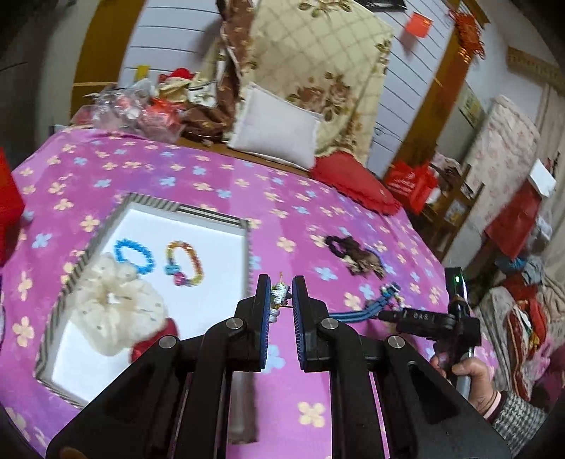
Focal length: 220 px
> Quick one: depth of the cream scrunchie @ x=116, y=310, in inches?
6.7 inches
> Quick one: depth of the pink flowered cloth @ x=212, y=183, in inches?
19.8 inches
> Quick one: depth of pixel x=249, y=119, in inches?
34.2 inches
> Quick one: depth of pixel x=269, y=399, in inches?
7.5 inches
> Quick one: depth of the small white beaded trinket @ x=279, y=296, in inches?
4.6 inches
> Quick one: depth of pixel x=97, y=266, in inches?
7.7 inches
